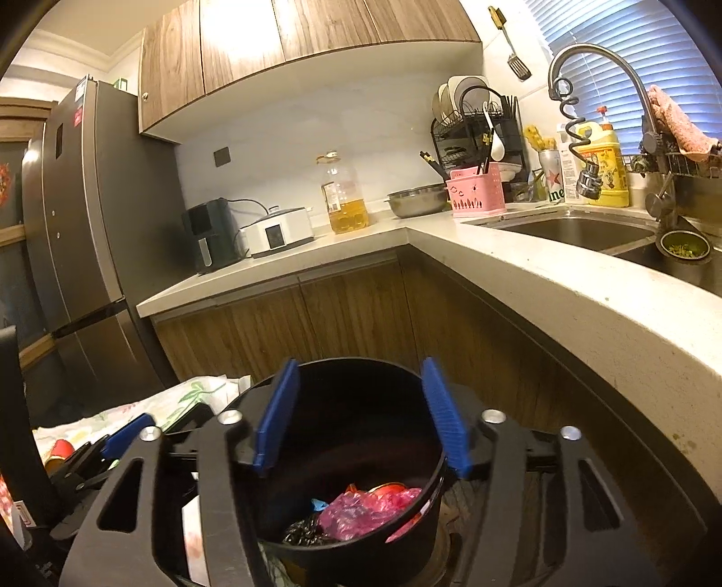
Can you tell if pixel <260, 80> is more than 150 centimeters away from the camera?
No
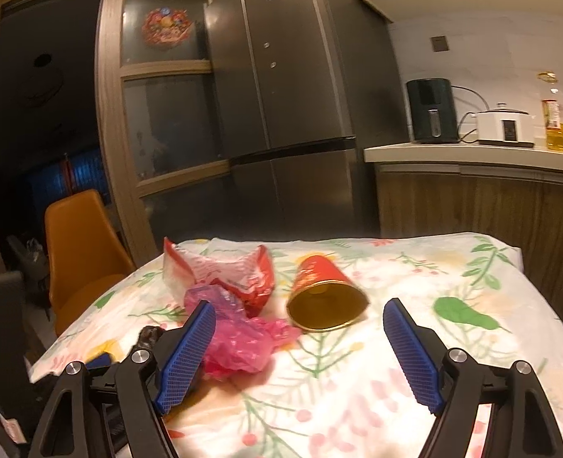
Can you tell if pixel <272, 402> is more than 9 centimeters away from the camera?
Yes
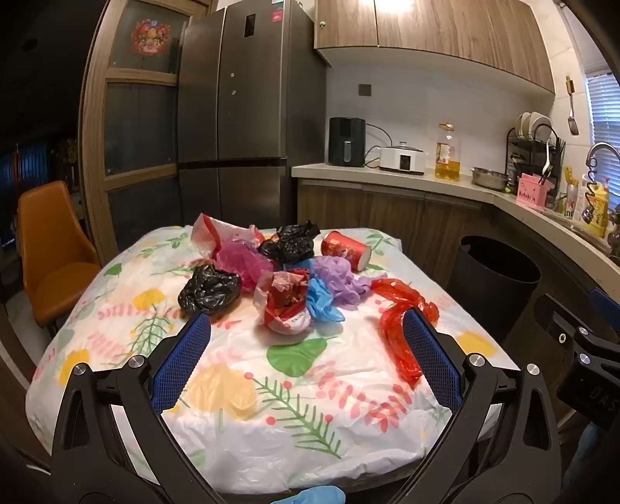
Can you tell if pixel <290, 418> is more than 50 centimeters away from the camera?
No
